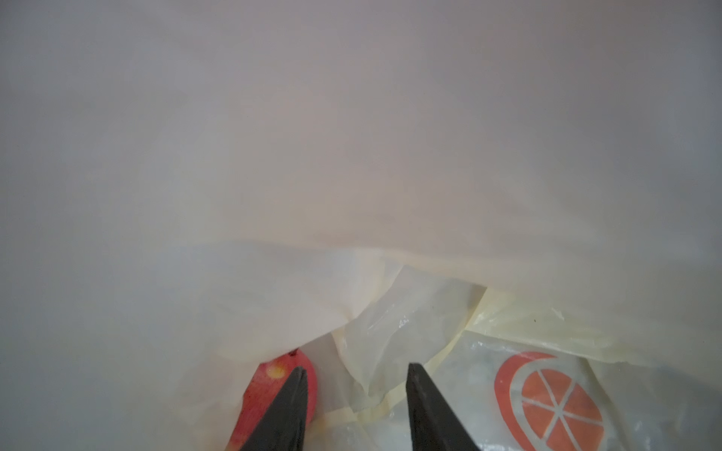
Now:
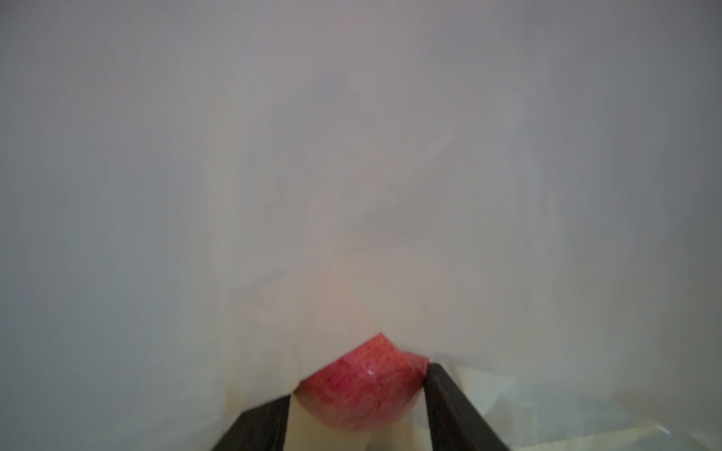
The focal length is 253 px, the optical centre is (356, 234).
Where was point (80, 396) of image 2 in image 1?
[146, 376]
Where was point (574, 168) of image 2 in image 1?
[450, 170]
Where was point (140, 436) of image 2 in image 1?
[189, 387]
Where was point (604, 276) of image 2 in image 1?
[465, 234]
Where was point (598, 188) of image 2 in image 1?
[464, 181]
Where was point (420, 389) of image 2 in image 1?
on the gripper
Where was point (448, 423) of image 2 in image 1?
on the gripper
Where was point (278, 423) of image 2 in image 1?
on the gripper
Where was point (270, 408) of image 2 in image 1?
on the gripper
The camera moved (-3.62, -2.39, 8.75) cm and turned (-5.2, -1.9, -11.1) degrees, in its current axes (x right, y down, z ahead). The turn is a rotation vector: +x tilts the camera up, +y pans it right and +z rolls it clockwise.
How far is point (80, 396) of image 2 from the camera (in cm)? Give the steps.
Same point in image 1: (146, 376)
Lens distortion: small, but non-square pixels can throw off triangulation
Depth ≈ 13.0 cm
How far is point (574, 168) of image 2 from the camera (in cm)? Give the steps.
Same point in image 1: (450, 170)
Lens distortion: small
Without the rotation = (450, 170) rotated by (5.2, 1.9, 11.1) degrees = (475, 165)
Shift in x = 475 − 574 = -99 px
Pixels from centre = 475 − 356 = 119 px
Depth = (focal length × move right − pixels from centre × move ahead) / shift = (253 × (-3.62) − 119 × 8.75) / (-99) = (-915.86 − 1041.25) / (-99) = -1957.11 / (-99) = 19.8 cm
